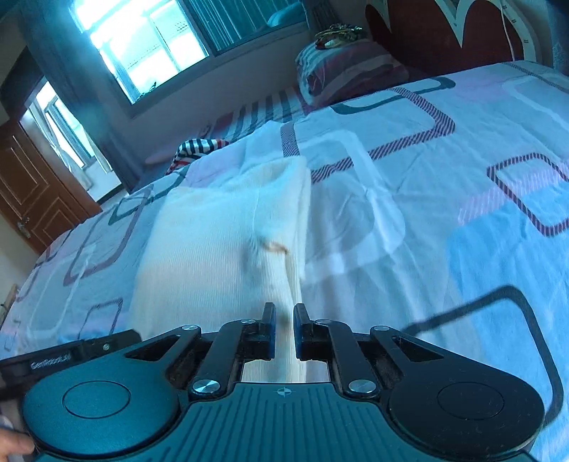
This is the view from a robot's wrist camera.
The real-world distance between the spot at pixel (x=381, y=189) and the spot at pixel (x=264, y=40) is approximately 1846 mm.
Measured point to point, the spot at pixel (x=140, y=412) and the spot at pixel (x=361, y=233) are 216 mm apart.
From the lens, the spot at pixel (x=140, y=412) is about 42 mm away.
